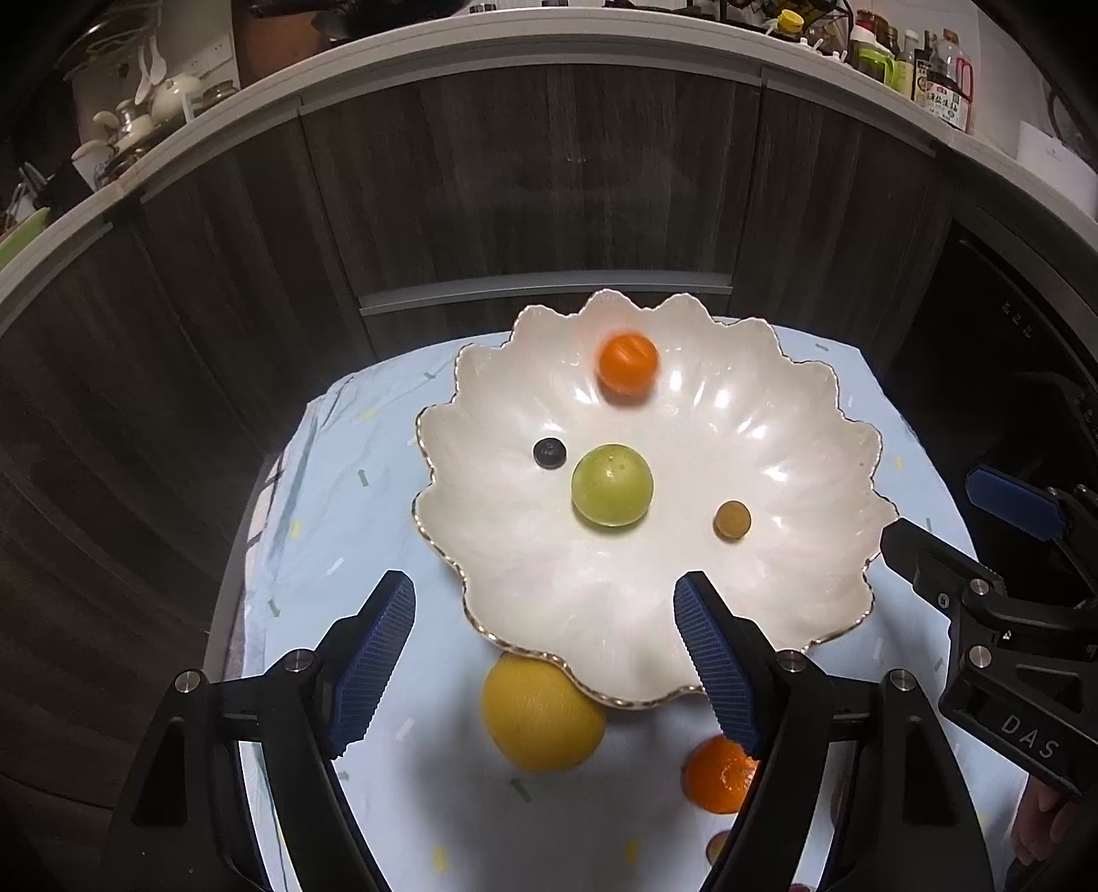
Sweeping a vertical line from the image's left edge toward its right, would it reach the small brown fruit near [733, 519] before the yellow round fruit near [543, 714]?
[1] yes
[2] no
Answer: [2]
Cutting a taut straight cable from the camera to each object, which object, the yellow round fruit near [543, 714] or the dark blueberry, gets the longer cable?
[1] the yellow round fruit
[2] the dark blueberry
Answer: [2]
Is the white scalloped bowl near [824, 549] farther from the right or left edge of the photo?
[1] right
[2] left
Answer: [2]
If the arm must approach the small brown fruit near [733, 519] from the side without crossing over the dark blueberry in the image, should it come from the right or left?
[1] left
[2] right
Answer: [2]
